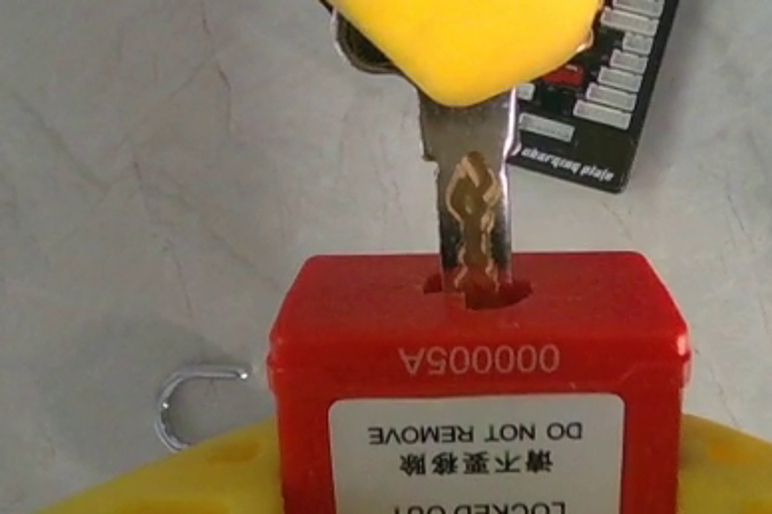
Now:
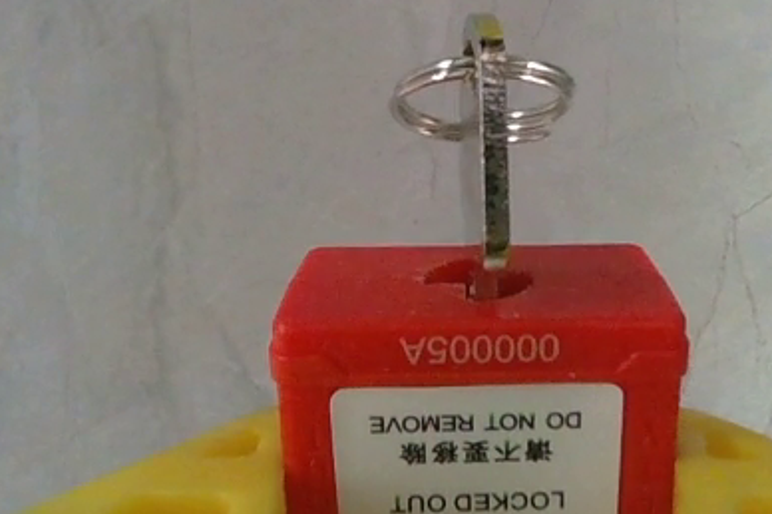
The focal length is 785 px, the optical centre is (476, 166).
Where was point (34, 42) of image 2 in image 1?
out of view
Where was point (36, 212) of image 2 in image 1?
out of view
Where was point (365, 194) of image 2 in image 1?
out of view
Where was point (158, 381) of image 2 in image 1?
out of view
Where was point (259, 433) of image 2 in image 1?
on the gripper
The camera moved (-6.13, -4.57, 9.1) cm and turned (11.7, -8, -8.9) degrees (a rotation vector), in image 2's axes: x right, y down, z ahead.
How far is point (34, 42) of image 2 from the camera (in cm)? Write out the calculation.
Same point in image 1: out of view, so can't triangulate
Depth by eye ~ 34.3 cm
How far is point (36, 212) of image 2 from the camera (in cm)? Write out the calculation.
Same point in image 1: out of view, so can't triangulate
Depth by eye ~ 31.7 cm
